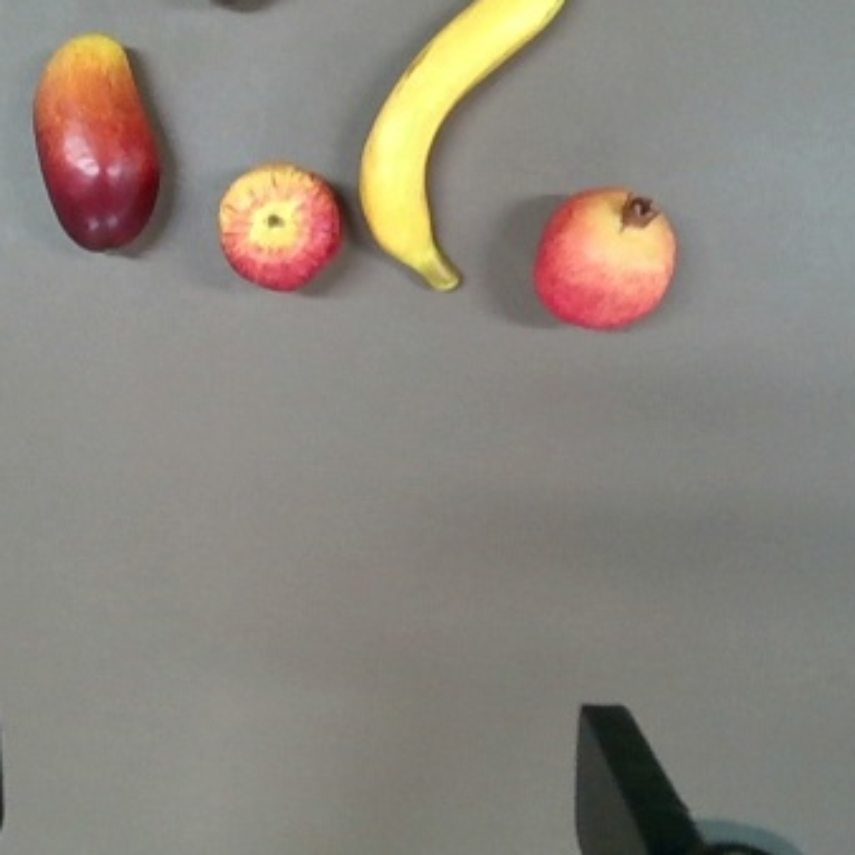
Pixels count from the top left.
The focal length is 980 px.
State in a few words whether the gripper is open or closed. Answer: Open, fingers apart
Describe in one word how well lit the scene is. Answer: Bright
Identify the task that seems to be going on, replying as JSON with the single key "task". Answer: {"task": "picking up fruit from a flat surface"}
Estimate the red-orange crowned fruit @ (x=605, y=259)'s real width, not how big it looks in the image. Use a full sentence. Answer: The breadth of the red-orange crowned fruit @ (x=605, y=259) is about 72 mm.
